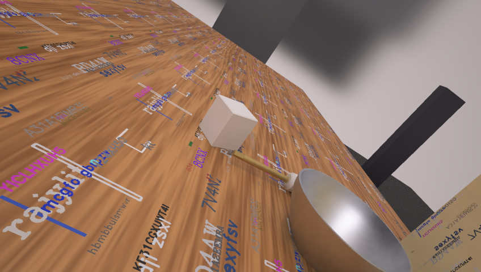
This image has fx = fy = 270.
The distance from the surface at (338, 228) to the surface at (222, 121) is 143mm.
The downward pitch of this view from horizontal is 20 deg.
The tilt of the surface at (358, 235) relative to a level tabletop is 57 deg.
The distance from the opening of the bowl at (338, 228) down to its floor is 42mm.
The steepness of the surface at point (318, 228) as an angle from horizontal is 73 deg.
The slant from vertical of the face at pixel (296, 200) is 20 deg.
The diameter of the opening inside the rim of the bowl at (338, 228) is 96mm.
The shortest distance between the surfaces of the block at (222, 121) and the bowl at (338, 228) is 70mm.
